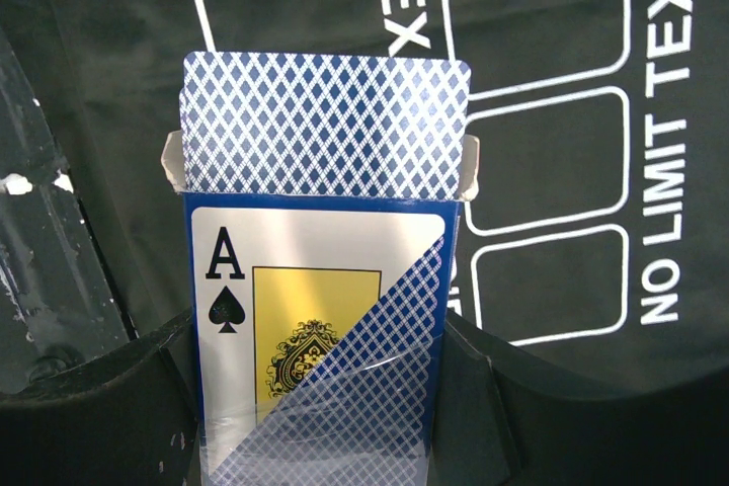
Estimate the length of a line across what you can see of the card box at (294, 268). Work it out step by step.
Actual size ≈ 6.2 cm
Edge pixels: (192, 268), (451, 268)
Size in the image = 451 - 192 = 259 px
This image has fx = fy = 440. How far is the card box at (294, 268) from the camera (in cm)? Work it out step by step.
Distance = focal length * actual size / size in the image = 440 * 6.2 / 259 = 10.5 cm
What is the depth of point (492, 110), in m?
0.242
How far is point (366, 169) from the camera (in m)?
0.100
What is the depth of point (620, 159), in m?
0.248
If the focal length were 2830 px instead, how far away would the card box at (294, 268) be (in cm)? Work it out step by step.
Distance = focal length * actual size / size in the image = 2830 * 6.2 / 259 = 67.7 cm
